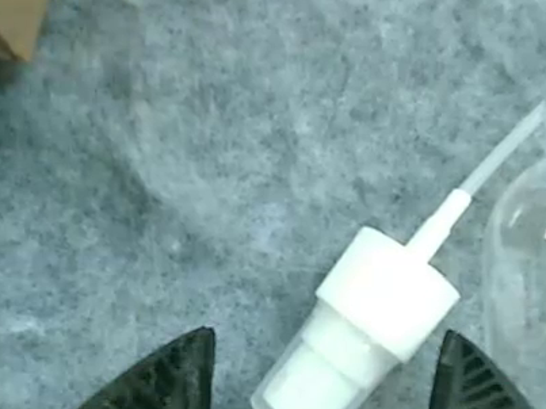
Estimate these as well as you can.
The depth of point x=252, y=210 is 0.125m.
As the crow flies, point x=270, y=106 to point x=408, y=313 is 0.051m.
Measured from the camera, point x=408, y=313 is 0.106m away.
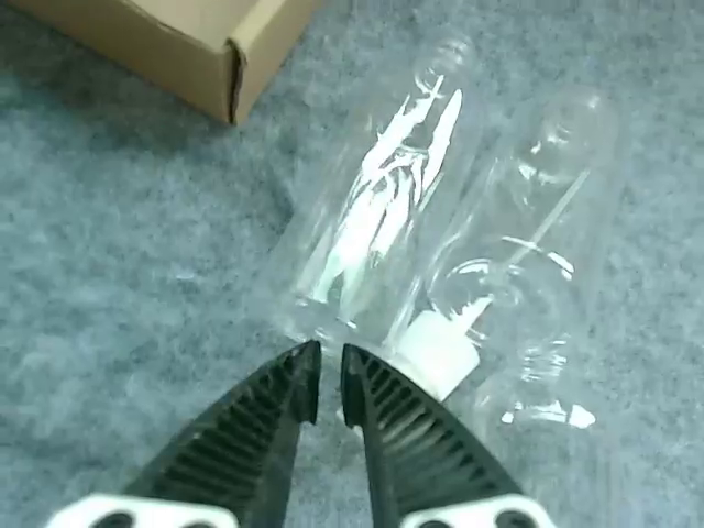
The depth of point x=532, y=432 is 0.155m.
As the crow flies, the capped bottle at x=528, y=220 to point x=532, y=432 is 0.071m.
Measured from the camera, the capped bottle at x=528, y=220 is 0.176m away.
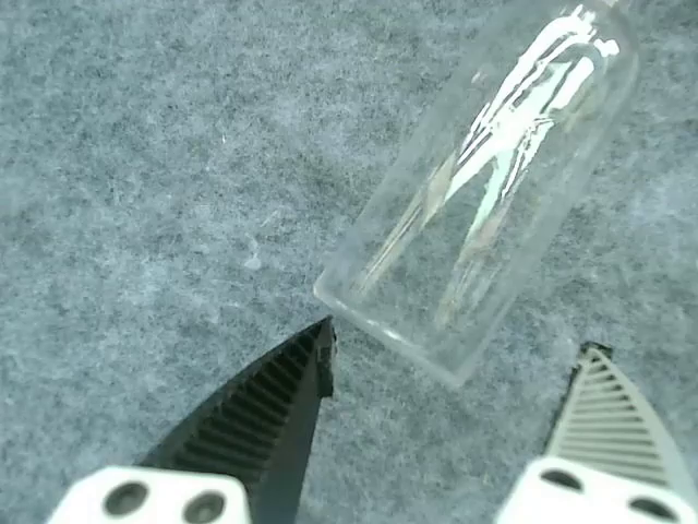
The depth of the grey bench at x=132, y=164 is 0.149m.
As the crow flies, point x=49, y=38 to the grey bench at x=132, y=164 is 0.052m.
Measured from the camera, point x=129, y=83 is 0.152m away.
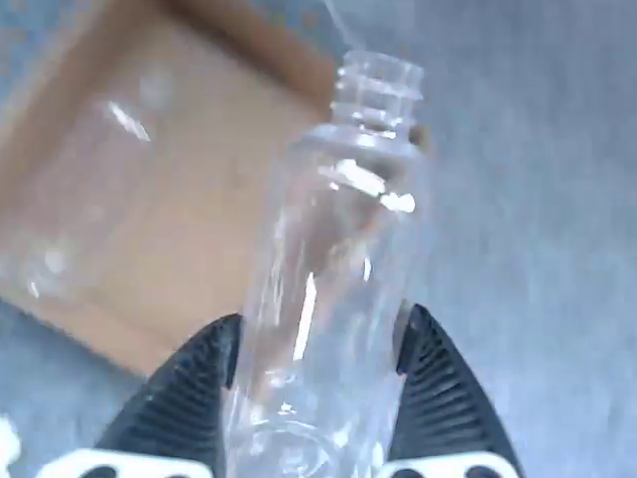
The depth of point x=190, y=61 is 0.229m.
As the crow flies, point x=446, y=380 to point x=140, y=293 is 0.178m.
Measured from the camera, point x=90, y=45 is 0.192m away.
